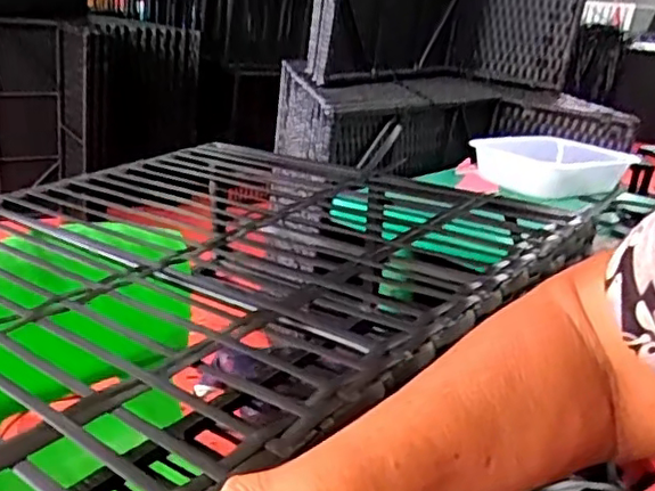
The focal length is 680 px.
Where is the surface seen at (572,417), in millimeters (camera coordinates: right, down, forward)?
(109, 77, 314)

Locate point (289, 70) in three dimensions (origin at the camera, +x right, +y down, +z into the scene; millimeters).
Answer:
(-88, -394, 1558)

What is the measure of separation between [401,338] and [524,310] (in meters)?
0.09

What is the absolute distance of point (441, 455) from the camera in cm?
27.5

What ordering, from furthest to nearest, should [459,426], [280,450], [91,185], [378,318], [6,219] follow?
[91,185], [6,219], [378,318], [280,450], [459,426]

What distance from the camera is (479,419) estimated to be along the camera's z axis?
0.958ft

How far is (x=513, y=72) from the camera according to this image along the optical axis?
1.74 m

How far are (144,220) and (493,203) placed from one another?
1.297 ft

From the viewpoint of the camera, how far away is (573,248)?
62.2 centimetres

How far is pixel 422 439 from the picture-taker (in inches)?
10.78

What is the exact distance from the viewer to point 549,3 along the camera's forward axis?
5.486 ft

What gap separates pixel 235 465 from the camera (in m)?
0.30

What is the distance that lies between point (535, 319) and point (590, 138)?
1240 mm

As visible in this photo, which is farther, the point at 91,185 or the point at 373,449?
the point at 91,185

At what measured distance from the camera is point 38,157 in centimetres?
202.7

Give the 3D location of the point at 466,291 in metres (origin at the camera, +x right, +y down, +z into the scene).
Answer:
(0.098, 0.033, 0.496)

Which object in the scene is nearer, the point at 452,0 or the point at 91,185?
the point at 91,185

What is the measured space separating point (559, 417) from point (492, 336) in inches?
1.88

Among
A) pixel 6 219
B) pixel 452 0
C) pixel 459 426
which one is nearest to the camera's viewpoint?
pixel 459 426

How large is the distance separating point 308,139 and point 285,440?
3.118 feet

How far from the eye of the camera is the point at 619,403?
33.1 cm

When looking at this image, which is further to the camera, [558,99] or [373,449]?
[558,99]

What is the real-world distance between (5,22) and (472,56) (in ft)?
4.06
